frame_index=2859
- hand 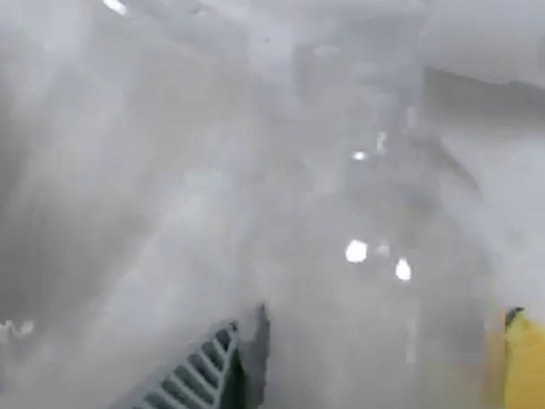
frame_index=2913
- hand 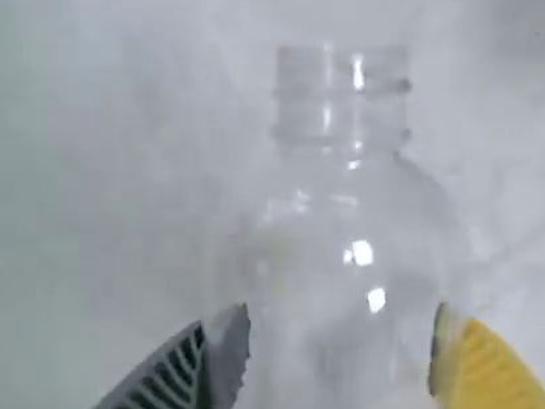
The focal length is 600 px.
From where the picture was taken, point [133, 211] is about 19.7 centimeters away.
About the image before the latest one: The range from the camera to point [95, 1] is 12.2 centimeters.
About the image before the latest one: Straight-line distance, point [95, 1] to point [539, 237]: 9.9 centimeters.
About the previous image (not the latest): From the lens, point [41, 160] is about 13.0 centimeters away.
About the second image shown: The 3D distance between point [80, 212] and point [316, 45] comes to 9.3 centimeters.
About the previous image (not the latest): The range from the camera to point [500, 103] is 11.5 centimeters.
